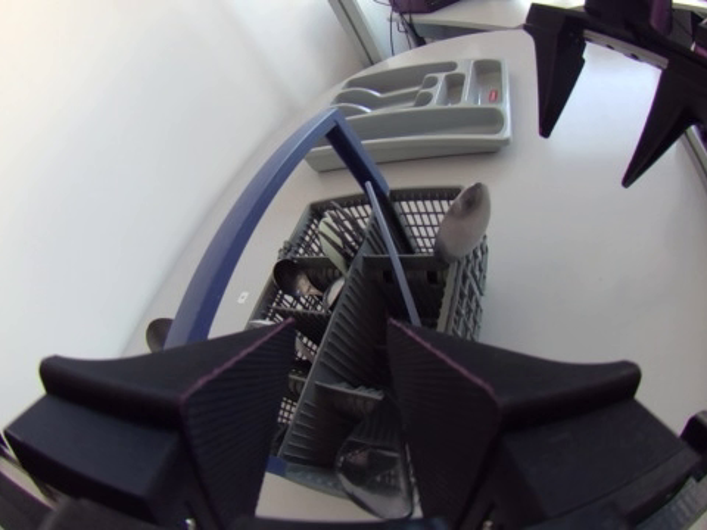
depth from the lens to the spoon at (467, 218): 6.3 inches
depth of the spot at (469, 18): 31.7 inches
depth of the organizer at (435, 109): 18.0 inches
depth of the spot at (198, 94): 25.3 inches
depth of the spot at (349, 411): 8.1 inches
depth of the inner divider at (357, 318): 9.1 inches
